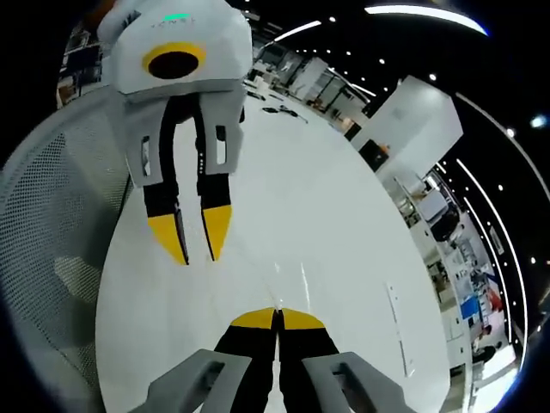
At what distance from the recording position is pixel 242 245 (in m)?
0.259

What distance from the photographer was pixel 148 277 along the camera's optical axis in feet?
0.532

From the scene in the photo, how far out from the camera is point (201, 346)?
0.149 metres

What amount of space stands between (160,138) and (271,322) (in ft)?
0.426

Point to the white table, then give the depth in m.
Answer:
[335,224], 0.431 m

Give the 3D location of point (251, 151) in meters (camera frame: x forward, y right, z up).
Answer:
(0.429, -0.061, 0.172)

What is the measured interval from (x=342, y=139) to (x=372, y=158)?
1.454 metres

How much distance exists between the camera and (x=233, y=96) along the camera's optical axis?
9.4 centimetres

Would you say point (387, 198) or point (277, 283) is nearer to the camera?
point (277, 283)

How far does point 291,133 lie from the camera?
68.5cm

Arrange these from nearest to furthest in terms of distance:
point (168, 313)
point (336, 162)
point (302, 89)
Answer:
point (168, 313) → point (336, 162) → point (302, 89)

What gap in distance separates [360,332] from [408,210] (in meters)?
3.274

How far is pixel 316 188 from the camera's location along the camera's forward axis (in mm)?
491

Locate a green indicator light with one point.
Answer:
(176, 16)

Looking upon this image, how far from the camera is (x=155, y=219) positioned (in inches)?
4.43

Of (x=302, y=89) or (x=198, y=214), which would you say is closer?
(x=198, y=214)

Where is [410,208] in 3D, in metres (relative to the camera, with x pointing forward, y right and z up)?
(2.598, 2.416, 0.214)

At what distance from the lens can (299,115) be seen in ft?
3.383

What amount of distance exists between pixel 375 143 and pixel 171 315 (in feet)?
10.132
